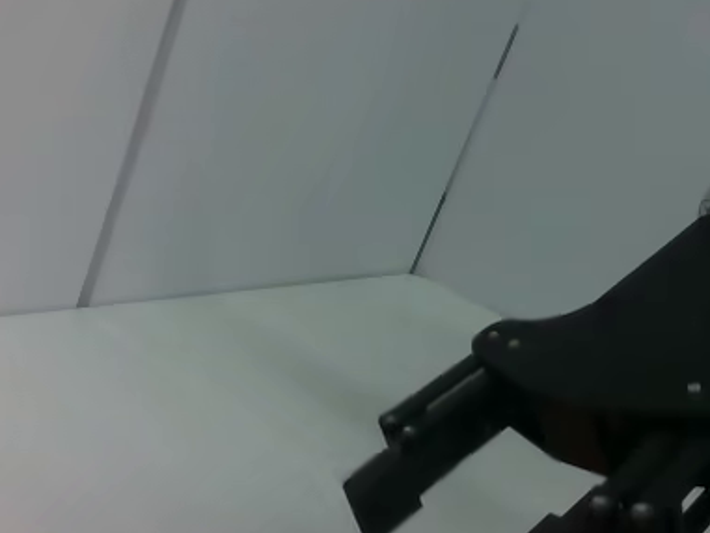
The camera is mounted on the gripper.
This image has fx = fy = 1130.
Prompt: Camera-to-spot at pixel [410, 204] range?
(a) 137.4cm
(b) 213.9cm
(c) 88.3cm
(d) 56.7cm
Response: c

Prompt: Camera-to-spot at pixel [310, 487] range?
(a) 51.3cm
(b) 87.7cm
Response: a

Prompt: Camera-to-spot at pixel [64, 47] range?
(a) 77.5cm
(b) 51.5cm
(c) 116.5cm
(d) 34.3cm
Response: b

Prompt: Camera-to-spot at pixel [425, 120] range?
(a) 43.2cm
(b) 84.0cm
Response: b

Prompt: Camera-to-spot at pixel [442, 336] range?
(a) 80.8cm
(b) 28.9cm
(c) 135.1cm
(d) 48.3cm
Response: a

